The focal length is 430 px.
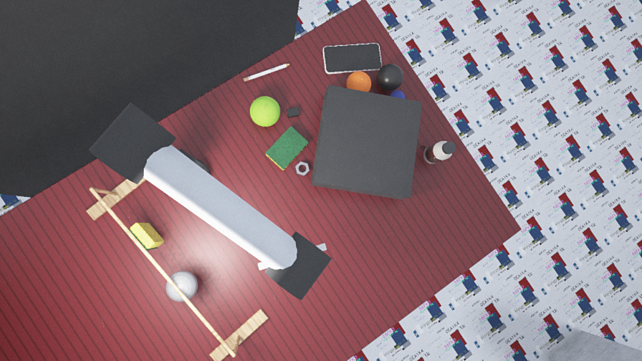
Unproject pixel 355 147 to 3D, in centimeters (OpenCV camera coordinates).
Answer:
(8.4, -8.2, 105.4)

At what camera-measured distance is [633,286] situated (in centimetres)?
209.8

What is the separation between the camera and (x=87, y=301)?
3.365 feet

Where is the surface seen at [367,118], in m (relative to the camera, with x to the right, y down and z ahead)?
(0.115, -0.154, 1.065)

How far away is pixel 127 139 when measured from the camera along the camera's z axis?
0.488m

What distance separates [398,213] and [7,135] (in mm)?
1172

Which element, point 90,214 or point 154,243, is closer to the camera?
point 154,243

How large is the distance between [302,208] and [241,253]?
0.621 feet

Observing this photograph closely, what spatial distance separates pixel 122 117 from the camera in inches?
19.52

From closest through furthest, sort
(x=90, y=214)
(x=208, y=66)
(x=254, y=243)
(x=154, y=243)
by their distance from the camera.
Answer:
(x=254, y=243) < (x=154, y=243) < (x=90, y=214) < (x=208, y=66)

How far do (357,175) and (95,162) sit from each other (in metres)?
0.645

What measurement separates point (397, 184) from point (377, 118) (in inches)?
6.73

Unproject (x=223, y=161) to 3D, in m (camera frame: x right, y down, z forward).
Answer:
(-0.248, -0.048, 1.097)

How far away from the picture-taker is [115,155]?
1.589 feet

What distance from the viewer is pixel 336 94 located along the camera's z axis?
1062 millimetres

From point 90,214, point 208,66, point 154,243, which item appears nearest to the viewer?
point 154,243

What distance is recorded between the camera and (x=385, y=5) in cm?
209.5

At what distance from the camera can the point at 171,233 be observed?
1064mm

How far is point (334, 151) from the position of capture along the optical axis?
104.7 centimetres

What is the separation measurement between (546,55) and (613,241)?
0.981m

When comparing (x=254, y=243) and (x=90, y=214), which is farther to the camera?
(x=90, y=214)

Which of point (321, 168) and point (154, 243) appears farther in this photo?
point (321, 168)

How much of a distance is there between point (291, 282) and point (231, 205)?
13.5 centimetres
